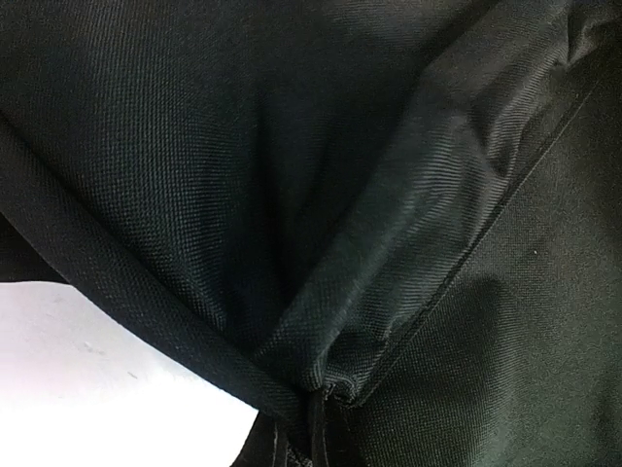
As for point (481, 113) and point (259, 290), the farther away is point (481, 113).
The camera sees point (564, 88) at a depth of 15 cm.
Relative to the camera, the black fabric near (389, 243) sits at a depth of 12 cm.
